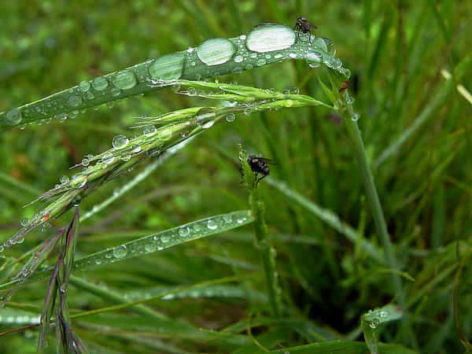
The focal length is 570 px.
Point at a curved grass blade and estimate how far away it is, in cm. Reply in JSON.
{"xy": [167, 238], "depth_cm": 12.1}
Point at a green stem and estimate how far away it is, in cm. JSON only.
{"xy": [372, 193], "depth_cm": 12.4}
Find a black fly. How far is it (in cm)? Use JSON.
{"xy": [259, 167], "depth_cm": 12.0}
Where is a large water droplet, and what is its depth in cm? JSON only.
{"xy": [270, 38], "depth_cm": 10.9}
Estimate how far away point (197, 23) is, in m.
0.171
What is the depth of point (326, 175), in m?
0.185
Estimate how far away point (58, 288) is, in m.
0.104
